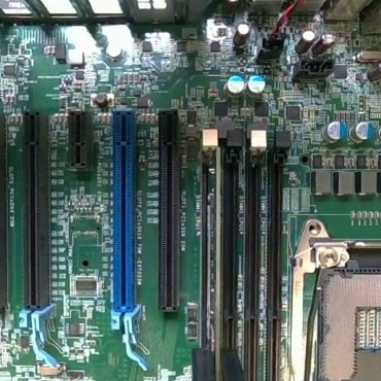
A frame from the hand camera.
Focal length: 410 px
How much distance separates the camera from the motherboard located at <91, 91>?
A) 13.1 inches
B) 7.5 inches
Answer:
B
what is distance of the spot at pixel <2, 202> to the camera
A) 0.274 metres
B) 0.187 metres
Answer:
B
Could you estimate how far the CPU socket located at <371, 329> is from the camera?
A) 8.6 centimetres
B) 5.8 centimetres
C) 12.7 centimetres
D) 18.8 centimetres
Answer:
D
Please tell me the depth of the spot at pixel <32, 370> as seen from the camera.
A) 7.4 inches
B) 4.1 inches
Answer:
A
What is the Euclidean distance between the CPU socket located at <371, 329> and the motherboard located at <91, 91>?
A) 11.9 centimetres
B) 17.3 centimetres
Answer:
B
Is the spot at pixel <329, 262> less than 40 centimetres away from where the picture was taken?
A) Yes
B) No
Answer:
A
